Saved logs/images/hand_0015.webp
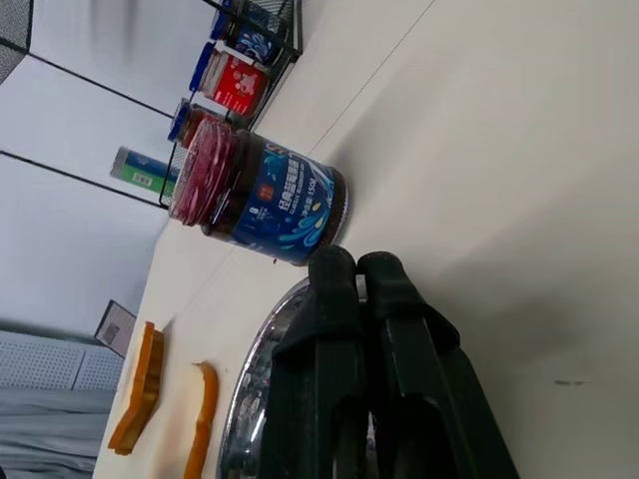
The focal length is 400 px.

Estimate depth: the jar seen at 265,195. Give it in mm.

185

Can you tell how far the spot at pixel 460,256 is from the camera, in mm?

131

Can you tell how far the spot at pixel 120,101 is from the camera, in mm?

699

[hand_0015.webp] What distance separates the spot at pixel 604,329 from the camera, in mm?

89

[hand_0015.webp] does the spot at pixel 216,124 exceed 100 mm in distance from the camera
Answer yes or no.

yes

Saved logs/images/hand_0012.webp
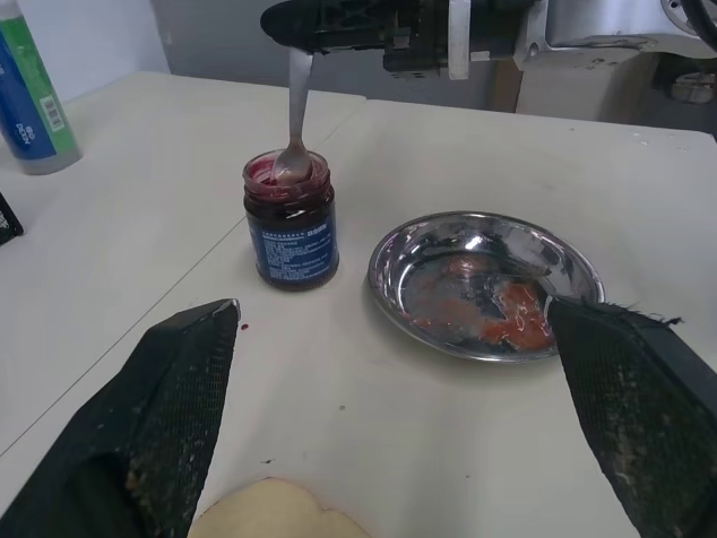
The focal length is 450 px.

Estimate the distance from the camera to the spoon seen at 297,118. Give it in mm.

265

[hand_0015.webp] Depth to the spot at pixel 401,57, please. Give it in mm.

214

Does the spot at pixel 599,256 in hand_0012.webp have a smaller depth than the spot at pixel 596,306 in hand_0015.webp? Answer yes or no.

no

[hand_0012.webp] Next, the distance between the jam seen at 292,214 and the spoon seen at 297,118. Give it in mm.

57

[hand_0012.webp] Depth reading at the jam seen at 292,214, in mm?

268

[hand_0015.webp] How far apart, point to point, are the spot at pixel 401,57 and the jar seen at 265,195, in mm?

110

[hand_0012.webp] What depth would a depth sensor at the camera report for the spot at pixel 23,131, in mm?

426

